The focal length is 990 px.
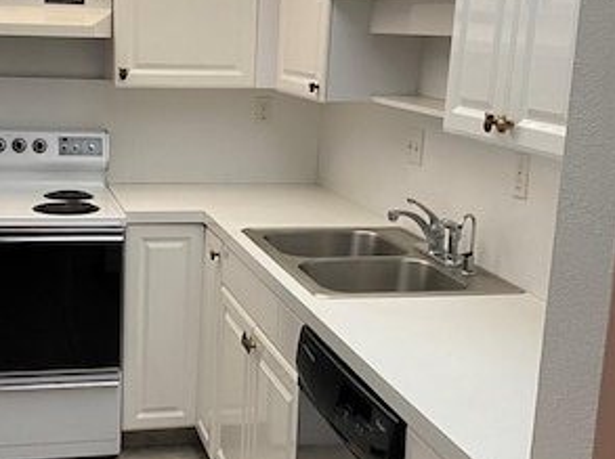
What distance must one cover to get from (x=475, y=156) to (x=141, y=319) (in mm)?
1275

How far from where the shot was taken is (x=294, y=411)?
93.5 inches

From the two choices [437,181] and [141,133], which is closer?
[437,181]

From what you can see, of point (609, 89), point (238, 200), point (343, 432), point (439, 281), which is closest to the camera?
point (609, 89)

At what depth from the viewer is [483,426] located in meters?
1.62

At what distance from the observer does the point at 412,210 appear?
3.21 metres

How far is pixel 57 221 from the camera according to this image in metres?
3.16

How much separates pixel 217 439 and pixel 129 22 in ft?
4.79

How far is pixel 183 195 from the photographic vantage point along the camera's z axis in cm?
364

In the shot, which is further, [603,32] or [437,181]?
[437,181]

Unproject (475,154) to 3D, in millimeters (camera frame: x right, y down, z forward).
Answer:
(460, -208, 2815)

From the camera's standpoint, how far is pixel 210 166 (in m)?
3.94

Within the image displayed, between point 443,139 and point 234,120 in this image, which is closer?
point 443,139

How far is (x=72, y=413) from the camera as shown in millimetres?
3359

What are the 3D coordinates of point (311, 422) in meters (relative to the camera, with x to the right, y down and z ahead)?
(0.01, 0.43, 2.22)

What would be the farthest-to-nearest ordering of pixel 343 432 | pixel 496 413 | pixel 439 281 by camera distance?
pixel 439 281, pixel 343 432, pixel 496 413

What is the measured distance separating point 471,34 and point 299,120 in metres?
1.85

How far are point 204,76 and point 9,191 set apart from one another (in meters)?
0.84

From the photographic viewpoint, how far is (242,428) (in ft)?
9.46

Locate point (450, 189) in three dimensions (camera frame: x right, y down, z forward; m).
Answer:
(0.41, -0.12, 2.96)

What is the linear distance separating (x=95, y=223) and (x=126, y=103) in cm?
77

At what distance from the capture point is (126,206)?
133 inches

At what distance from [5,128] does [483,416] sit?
8.21 feet
